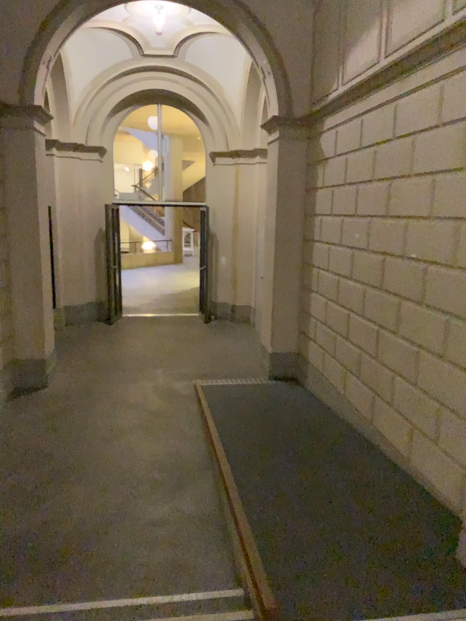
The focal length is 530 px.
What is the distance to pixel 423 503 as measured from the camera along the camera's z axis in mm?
3225

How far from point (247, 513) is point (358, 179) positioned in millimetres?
2929

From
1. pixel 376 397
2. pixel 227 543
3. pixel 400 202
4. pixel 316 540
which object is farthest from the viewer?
pixel 376 397

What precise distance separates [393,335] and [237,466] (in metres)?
1.49

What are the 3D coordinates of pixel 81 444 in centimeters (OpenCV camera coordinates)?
(-131, 116, 459)

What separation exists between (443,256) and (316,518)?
1732mm

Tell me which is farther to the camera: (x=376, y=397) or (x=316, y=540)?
(x=376, y=397)

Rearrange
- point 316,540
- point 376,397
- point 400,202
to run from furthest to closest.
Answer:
point 376,397, point 400,202, point 316,540

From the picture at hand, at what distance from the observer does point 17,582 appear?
114 inches

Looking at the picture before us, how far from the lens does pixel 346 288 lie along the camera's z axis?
4.84 meters

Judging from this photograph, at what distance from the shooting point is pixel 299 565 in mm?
2559

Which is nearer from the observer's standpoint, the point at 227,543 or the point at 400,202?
the point at 227,543

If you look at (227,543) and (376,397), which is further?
(376,397)

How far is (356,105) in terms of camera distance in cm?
457

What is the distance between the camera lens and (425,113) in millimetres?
3407

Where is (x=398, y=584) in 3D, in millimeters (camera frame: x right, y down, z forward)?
(750, 1245, 2407)

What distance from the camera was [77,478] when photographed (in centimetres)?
402

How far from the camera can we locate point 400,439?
3781mm

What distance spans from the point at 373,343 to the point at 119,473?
89.2 inches

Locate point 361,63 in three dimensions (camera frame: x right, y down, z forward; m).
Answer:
(1.11, -2.13, 4.52)

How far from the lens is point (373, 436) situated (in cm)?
430

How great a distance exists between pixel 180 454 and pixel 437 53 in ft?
11.5

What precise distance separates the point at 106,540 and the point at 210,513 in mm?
716
